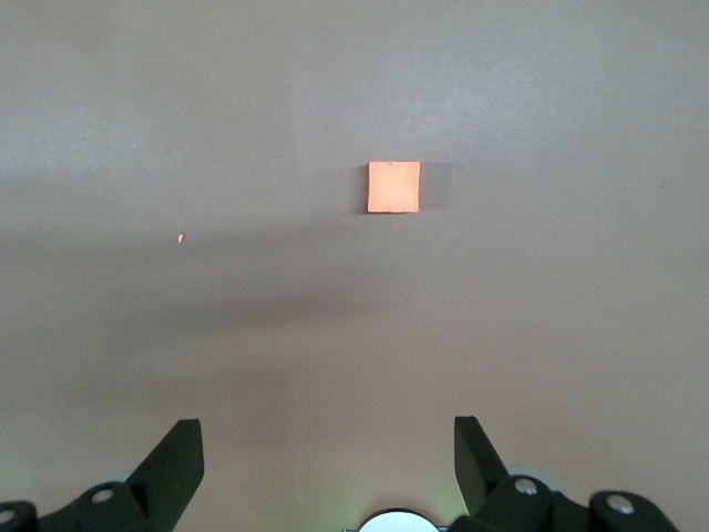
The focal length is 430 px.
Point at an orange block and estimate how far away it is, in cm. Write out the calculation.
Position in the image: (392, 177)
Endpoints: (393, 162), (393, 212)
Span in the image = 212 − 162 = 50 px
Real span ≈ 6.2 cm
Distance = focal length × real span ÷ span in the image = 430 × 6.2 ÷ 50 = 53.3 cm
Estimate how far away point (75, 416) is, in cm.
69.7
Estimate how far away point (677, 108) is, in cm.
52.5
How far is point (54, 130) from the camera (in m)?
0.580
